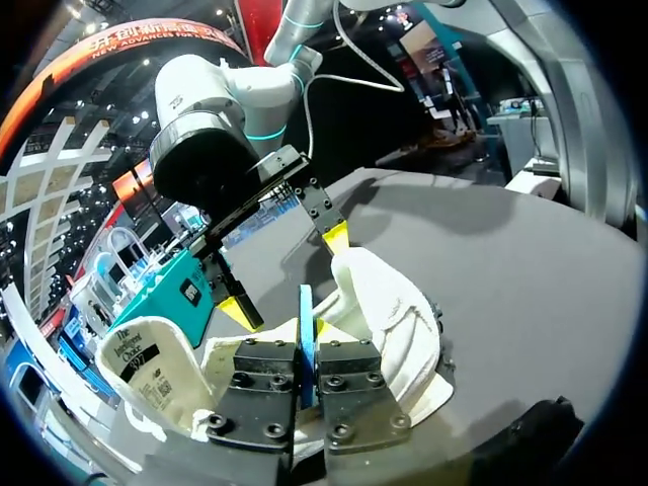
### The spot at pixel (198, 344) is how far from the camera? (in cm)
34.1

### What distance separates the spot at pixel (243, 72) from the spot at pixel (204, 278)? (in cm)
46.4

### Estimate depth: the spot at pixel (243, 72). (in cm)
23.2

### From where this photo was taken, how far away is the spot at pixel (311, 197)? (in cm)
15.9

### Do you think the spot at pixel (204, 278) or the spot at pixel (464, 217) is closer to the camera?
spot at pixel (464, 217)

